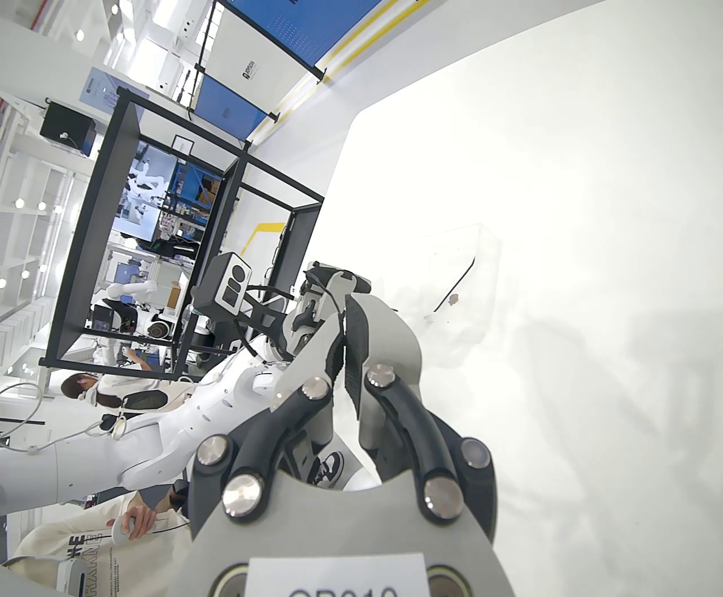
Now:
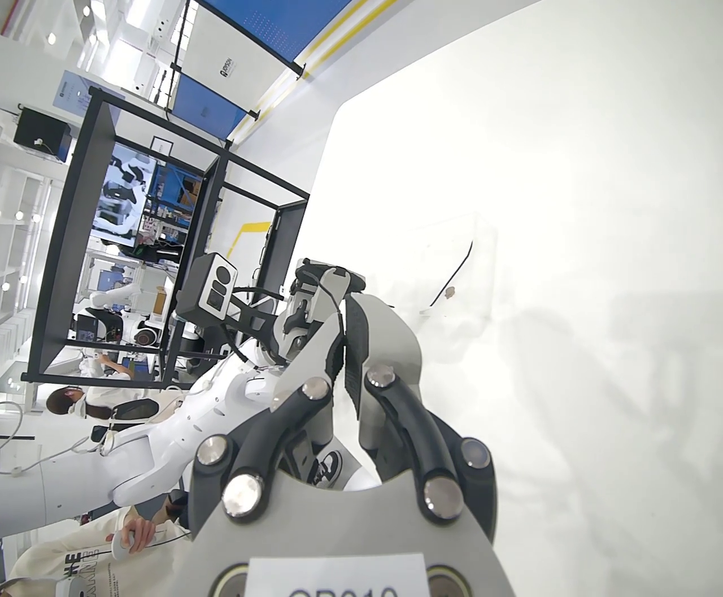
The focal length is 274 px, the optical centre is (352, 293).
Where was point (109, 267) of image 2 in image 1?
[126, 260]
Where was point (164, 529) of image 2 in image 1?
[166, 517]
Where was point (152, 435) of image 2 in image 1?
[162, 422]
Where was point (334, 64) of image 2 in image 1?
[355, 69]
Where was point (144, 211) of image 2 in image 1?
[163, 207]
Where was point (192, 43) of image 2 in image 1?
[217, 45]
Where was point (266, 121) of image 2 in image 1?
[285, 124]
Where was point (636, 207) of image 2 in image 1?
[638, 224]
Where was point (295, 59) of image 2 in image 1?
[316, 63]
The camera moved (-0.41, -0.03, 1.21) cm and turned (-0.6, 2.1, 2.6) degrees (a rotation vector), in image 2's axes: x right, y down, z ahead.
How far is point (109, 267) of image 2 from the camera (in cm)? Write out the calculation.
In image 1: (126, 260)
Lens distortion: too large to triangulate
Estimated depth ~ 338.4 cm
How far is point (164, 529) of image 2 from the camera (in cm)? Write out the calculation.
In image 1: (166, 517)
Lens distortion: too large to triangulate
Estimated depth ~ 71.3 cm
